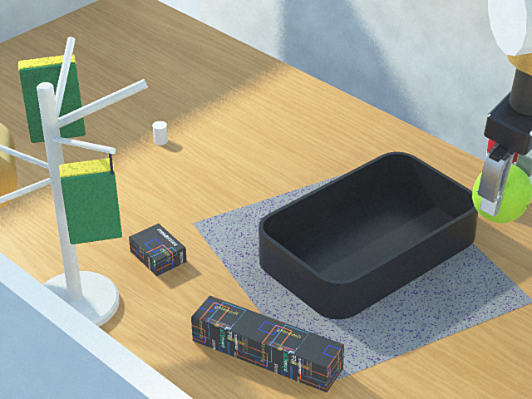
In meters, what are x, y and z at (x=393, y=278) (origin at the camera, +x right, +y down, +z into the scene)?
(0.164, 0.101, 1.528)

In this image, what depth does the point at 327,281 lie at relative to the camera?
4.828ft

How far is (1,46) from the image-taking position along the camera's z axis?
2.068 meters

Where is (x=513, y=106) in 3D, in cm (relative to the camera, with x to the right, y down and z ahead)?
(28.2, -10.6, 135.4)

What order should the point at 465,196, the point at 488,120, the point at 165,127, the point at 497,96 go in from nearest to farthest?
the point at 488,120 → the point at 465,196 → the point at 165,127 → the point at 497,96

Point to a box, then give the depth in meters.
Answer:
[157,249], 1.578 meters

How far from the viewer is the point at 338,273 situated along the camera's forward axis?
1571 millimetres

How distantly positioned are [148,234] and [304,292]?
23.6 cm

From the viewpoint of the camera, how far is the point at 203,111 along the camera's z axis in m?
1.894

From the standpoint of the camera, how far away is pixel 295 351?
4.595 feet

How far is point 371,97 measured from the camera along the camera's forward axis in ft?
7.165

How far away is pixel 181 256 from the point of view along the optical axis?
1586 millimetres

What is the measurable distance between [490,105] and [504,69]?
7.9 cm

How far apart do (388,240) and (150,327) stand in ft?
1.163

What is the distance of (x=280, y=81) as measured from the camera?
196.5cm

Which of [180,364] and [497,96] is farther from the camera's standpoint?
[497,96]

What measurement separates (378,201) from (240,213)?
0.650ft

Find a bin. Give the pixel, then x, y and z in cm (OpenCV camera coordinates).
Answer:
[366, 233], at (13.9, 4.8, 163.6)

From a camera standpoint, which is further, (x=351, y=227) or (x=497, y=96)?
(x=497, y=96)
